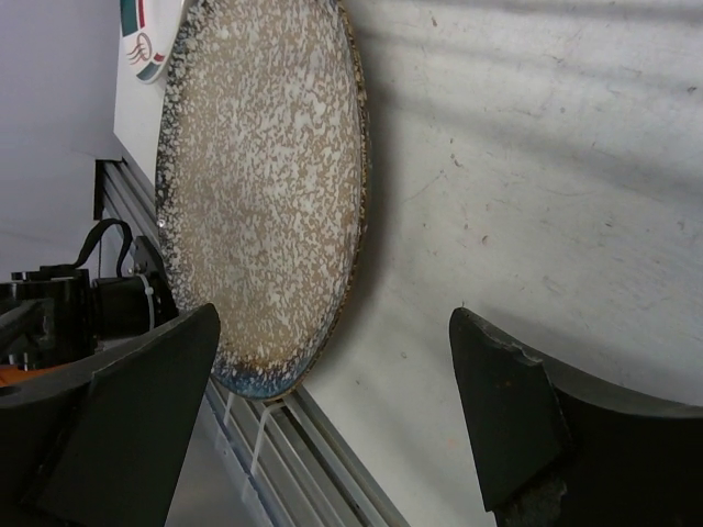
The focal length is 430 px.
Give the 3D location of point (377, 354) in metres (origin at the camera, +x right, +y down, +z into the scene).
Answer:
(0.012, 0.041, 0.209)

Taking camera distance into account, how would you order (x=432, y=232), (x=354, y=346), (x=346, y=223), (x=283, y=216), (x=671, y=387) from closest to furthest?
1. (x=671, y=387)
2. (x=432, y=232)
3. (x=346, y=223)
4. (x=354, y=346)
5. (x=283, y=216)

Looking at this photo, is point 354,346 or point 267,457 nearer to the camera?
point 354,346

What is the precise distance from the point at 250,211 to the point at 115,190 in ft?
1.436

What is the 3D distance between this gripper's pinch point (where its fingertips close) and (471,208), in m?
0.067

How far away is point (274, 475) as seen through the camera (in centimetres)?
29.8

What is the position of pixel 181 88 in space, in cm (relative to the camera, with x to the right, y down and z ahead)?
(-13.6, -14.6, 34.2)

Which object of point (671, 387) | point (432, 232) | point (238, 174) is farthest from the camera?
point (238, 174)

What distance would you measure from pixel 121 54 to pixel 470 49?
53.6cm

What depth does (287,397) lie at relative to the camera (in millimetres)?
281

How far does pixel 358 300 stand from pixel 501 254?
0.082m

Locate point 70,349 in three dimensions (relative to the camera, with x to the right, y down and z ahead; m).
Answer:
(-0.240, 0.068, 0.364)

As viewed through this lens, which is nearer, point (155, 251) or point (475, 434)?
point (475, 434)

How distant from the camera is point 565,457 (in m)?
0.073

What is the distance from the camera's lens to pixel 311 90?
0.730ft

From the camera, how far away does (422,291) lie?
0.185 m

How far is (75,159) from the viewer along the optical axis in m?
0.619

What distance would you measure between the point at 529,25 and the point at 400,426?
168 millimetres

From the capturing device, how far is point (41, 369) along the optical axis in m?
0.352

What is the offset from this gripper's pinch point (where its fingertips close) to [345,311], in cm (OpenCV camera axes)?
(0.3, 0.5, 7.6)

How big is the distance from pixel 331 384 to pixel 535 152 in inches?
6.23

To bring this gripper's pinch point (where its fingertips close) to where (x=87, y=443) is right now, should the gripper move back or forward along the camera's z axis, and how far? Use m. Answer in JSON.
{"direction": "back", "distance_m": 0.074}

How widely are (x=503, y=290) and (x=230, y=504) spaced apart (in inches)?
12.23

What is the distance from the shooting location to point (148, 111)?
1.508 ft

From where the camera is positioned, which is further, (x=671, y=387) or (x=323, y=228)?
(x=323, y=228)

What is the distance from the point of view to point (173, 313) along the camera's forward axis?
16.67 inches

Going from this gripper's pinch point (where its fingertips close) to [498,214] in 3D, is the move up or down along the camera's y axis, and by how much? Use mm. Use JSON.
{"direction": "up", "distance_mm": 36}
